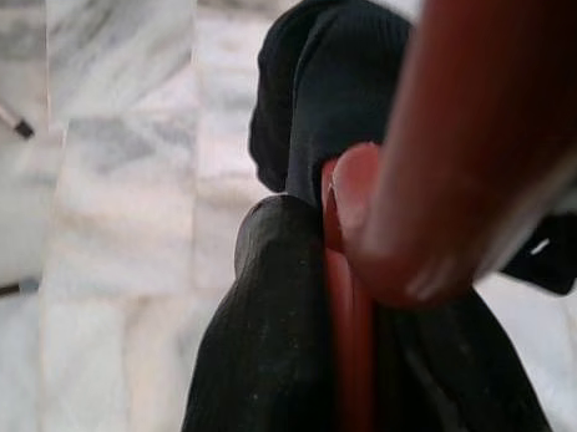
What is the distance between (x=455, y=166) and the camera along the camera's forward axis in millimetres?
68

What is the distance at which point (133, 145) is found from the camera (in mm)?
942

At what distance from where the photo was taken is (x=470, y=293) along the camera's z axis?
0.247ft

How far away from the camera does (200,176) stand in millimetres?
907

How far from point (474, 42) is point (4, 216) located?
3.345 feet

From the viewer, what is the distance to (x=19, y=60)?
41.00 inches

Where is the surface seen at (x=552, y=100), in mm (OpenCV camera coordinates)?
(33, -14, 60)

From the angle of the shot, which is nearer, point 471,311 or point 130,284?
point 471,311

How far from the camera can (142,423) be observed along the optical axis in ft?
2.591

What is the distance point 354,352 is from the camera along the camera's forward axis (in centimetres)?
6.6

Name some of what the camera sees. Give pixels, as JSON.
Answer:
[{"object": "red hanger", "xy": [352, 313]}]

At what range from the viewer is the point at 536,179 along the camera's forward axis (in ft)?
0.229

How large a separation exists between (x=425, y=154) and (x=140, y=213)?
873mm

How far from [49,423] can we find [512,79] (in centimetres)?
91.3

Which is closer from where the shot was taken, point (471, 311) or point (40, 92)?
point (471, 311)

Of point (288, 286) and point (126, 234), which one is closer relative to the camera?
point (288, 286)

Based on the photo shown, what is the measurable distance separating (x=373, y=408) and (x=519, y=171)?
3.7cm

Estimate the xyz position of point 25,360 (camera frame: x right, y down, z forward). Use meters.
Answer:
(-0.425, 0.233, 0.844)
